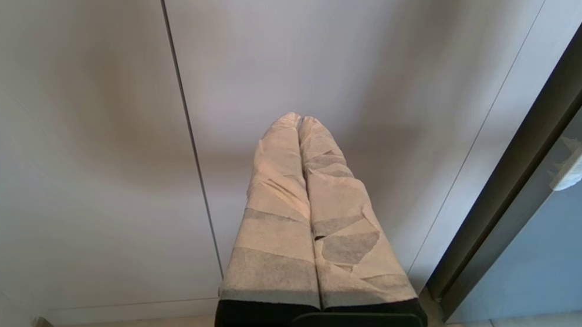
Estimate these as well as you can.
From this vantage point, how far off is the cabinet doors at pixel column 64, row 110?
49.6 centimetres
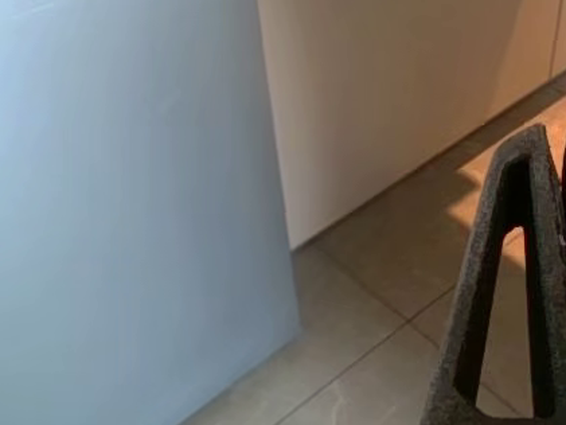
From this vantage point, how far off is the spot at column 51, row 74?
77.0 centimetres
